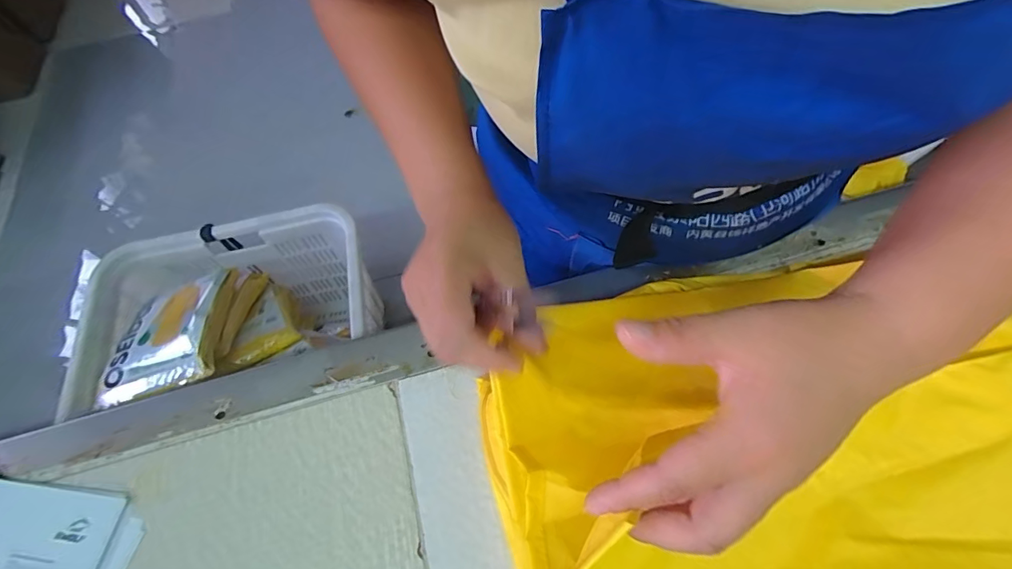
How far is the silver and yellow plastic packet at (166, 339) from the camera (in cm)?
93.0
